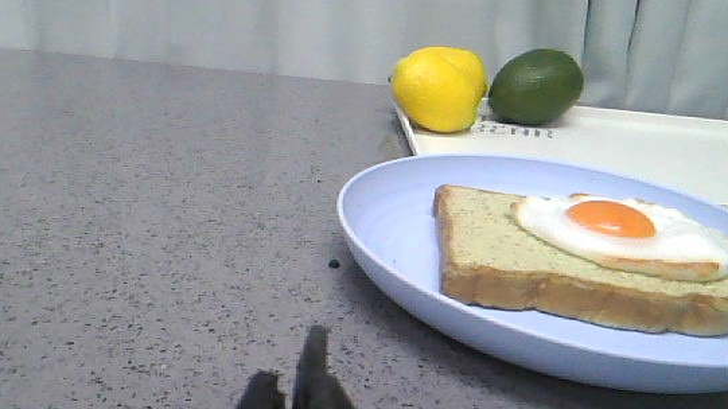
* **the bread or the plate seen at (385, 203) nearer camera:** bread
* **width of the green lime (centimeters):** 8.0
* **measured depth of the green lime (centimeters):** 59.1
